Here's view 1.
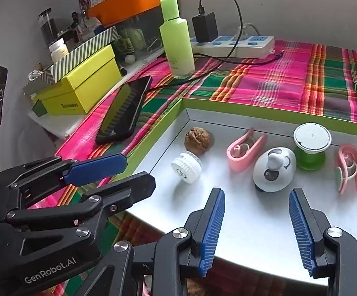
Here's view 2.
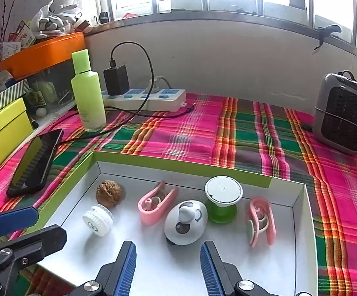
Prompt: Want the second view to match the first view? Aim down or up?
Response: down

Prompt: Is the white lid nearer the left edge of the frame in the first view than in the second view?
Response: no

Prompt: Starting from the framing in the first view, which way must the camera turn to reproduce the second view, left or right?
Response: right

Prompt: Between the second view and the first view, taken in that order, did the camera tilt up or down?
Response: down

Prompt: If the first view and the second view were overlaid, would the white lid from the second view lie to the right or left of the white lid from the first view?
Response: left

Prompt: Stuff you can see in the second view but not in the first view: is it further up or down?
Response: up

